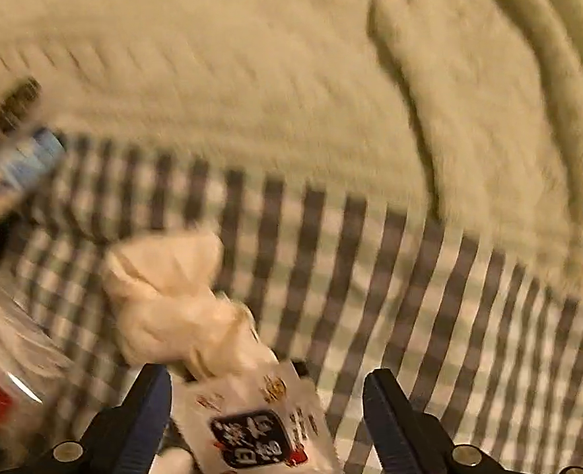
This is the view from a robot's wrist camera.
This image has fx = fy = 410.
Query: In this image, which is closer: the sachet near column 262, row 432 or the point at column 222, row 88?
Result: The sachet near column 262, row 432
Query: what is distance of the point at column 334, row 381 to the camera
I need it in centimeters. A rough figure will do.
Result: 17 centimeters
Query: How distant is the point at column 486, row 377 from the sachet near column 262, row 432, in centimeters? A rough figure will do.
Result: 11 centimeters
Query: From the camera's point of view, is the point at column 403, row 287 or the point at column 201, row 424 farther away?
Result: The point at column 403, row 287
